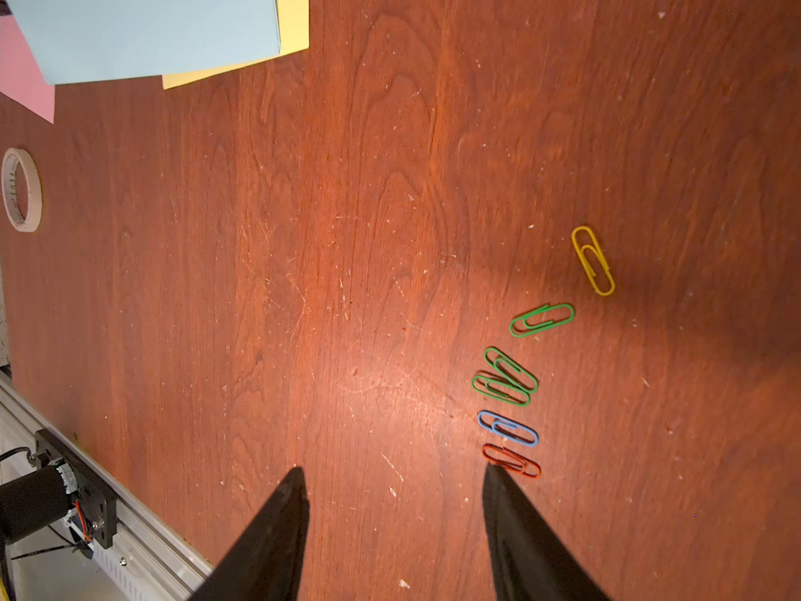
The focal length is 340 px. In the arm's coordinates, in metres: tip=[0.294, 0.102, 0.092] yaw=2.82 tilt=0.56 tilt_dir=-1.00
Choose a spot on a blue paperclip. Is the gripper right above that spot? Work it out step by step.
Blue paperclip: at (503, 426)
Where the gripper would land: (474, 383)
Gap right in the image ≈ 0.015 m
Gap up in the image ≈ -0.018 m
Image right, in the arm's axes = (cos(yaw), sin(yaw)) = (cos(2.82), sin(2.82)) = (-0.949, 0.316)
Image up, in the arm's axes = (-sin(yaw), cos(yaw)) = (-0.316, -0.949)
Move = gap right · image right + gap up · image up = 0.015 · (-0.949, 0.316) + (-0.018) · (-0.316, -0.949) = (-0.009, 0.022) m
Goal = tip + move = (0.294, 0.102) + (-0.009, 0.022) = (0.285, 0.124) m
Length of the move = √((-0.009)² + 0.022²) = 0.024 m
Lined up (within 0.02 m)? 0.024 ≥ 0.02, so no
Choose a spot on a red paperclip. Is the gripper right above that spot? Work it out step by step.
Red paperclip: at (520, 462)
Where the gripper would land: (474, 383)
Gap right in the image ≈ 0.023 m
Gap up in the image ≈ -0.032 m
Image right, in the arm's axes = (cos(yaw), sin(yaw)) = (cos(2.82), sin(2.82)) = (-0.949, 0.316)
Image up, in the arm's axes = (-sin(yaw), cos(yaw)) = (-0.316, -0.949)
Move = gap right · image right + gap up · image up = 0.023 · (-0.949, 0.316) + (-0.032) · (-0.316, -0.949) = (-0.012, 0.038) m
Goal = tip + move = (0.294, 0.102) + (-0.012, 0.038) = (0.282, 0.140) m
Length of the move = √((-0.012)² + 0.038²) = 0.040 m
Lined up (within 0.02 m)? 0.040 ≥ 0.02, so no
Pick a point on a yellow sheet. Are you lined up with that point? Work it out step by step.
Yellow sheet: at (293, 19)
Where the gripper would land: (474, 383)
Gap right in the image ≈ -0.110 m
Gap up in the image ≈ 0.186 m
Image right, in the arm's axes = (cos(yaw), sin(yaw)) = (cos(2.82), sin(2.82)) = (-0.949, 0.316)
Image up, in the arm's axes = (-sin(yaw), cos(yaw)) = (-0.316, -0.949)
Move = gap right · image right + gap up · image up = -0.110 · (-0.949, 0.316) + 0.186 · (-0.316, -0.949) = (0.046, -0.211) m
Goal = tip + move = (0.294, 0.102) + (0.046, -0.211) = (0.340, -0.109) m
Length of the move = √(0.046² + (-0.211)²) = 0.216 m
Lined up (within 0.02 m)? 0.216 ≥ 0.02, so no
